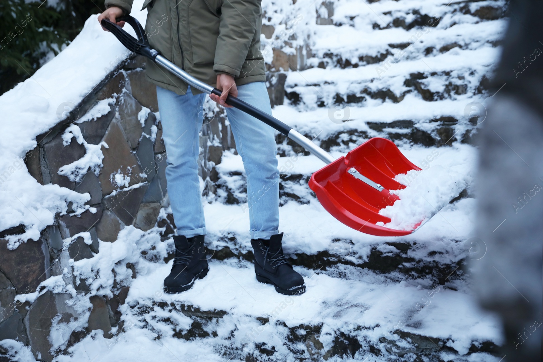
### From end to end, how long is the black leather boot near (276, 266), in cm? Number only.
28.4

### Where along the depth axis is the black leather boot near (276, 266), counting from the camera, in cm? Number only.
205.2

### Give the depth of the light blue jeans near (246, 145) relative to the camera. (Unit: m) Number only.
2.045

